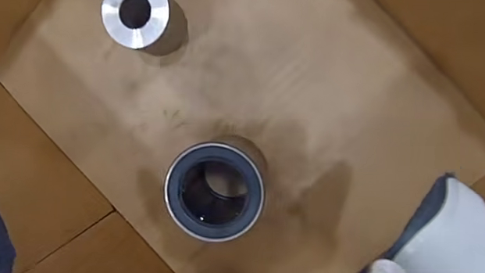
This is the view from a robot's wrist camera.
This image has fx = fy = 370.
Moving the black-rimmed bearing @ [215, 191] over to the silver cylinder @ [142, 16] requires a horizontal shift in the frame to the left.
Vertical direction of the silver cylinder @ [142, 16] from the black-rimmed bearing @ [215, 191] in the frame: up
